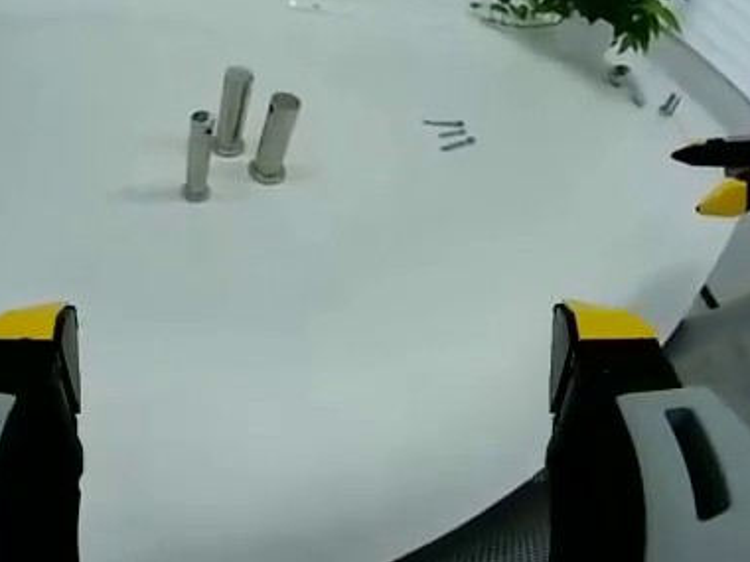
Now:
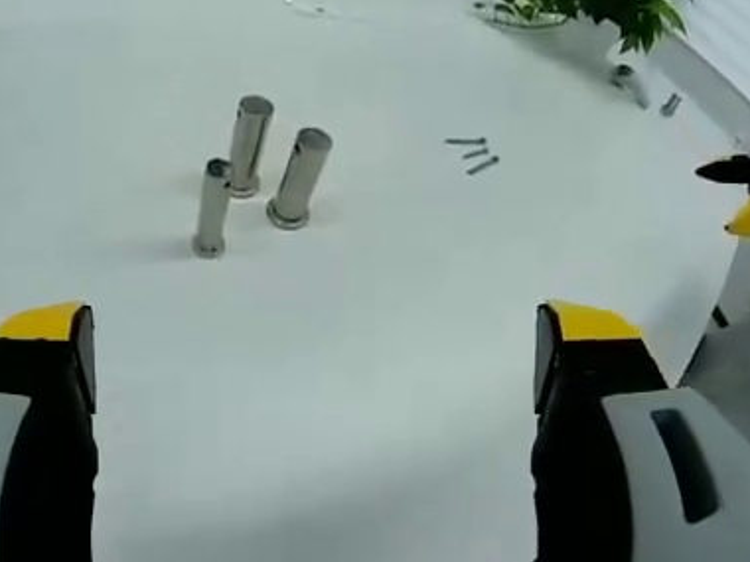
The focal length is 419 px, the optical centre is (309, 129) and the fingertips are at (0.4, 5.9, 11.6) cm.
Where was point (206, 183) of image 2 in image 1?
[192, 134]
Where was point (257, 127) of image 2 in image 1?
[239, 93]
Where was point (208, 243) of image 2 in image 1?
[194, 189]
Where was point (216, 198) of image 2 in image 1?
[200, 144]
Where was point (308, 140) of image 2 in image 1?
[281, 102]
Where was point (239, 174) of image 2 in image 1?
[225, 135]
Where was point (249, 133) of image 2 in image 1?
[233, 99]
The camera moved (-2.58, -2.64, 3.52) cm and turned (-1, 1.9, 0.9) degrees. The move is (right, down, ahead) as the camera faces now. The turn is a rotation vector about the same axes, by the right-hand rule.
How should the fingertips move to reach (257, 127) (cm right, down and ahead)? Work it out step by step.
Same point in image 1: (239, 93)
Lens distortion: small
Corrected for the turn = (239, 93) rotated by (1, -1.9, -0.9) degrees = (224, 87)
Disparity in y = 87 - 127 = -40 px
Pixels from centre = 87 - 129 = -42 px
Depth = (focal length * move down - pixels from centre * move ahead) / disparity = (419 * (-2.64) - (-42) * 3.52) / (-40) = (-1106.16 - (-147.84)) / (-40) = -958.32 / (-40) = 24.0 cm
Right of the camera = (x - centre x) * depth / focal length = (257 - 309) * 24.0 / 419 = -3.0 cm
Down from the camera = (y - centre y) * depth / focal length = (127 - 129) * 24.0 / 419 = -0.1 cm
From the fingertips = (right, down, depth) - fingertips = (-3.0, -0.1, 24.0) - (0.4, 5.9, 11.6) = (-3.4, -6.0, 12.4) cm
Between the fingers? no
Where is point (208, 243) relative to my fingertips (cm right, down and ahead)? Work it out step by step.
Same point in image 1: (194, 189)
Lens distortion: small
Corrected for the turn = (194, 189) rotated by (1, -1.9, -0.9) degrees = (180, 184)
Disparity in y = 184 - 243 = -59 px
Pixels from centre = 184 - 129 = 55 px
Depth = (focal length * move down - pixels from centre * move ahead) / disparity = (419 * (-2.64) - 55 * 3.52) / (-59) = (-1106.16 - 193.6) / (-59) = -1299.76 / (-59) = 22.0 cm
Right of the camera ≈ -5.6 cm
Down from the camera ≈ 6.3 cm
From the fingertips = (right, down, depth) - fingertips = (-5.6, 6.3, 22.0) - (0.4, 5.9, 11.6) = (-6.0, 0.4, 10.4) cm
Between the fingers? no
